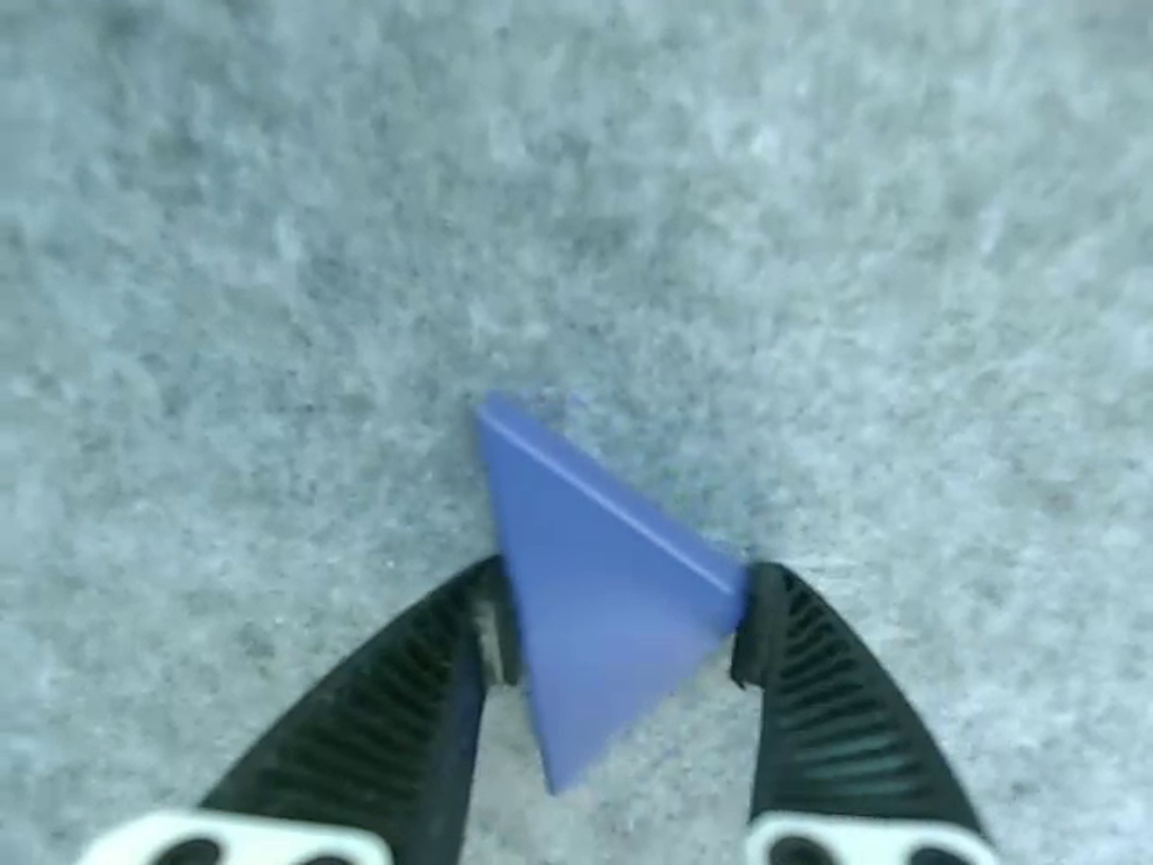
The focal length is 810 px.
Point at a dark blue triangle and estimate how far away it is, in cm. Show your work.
Pixel: (626, 599)
Edges: (516, 595), (727, 555)
Size in the image = √((727 - 516)² + (595 - 555)²) = 215 px
Actual size ≈ 2.9 cm
Distance from the camera = focal length × actual size / size in the image = 810 × 2.9 / 215 = 10.9 cm
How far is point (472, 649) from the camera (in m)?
0.104
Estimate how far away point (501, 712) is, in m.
0.128
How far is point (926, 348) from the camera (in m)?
0.105
